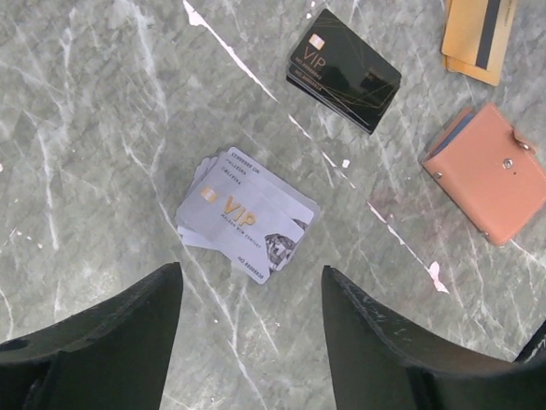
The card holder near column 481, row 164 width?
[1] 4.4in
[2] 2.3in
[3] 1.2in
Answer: [1] 4.4in
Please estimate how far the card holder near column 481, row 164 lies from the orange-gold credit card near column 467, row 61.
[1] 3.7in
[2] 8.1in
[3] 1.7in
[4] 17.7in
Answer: [1] 3.7in
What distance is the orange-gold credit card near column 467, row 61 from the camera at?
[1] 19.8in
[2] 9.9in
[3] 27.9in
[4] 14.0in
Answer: [4] 14.0in
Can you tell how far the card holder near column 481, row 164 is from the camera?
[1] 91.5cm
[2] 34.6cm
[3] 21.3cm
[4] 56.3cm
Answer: [2] 34.6cm
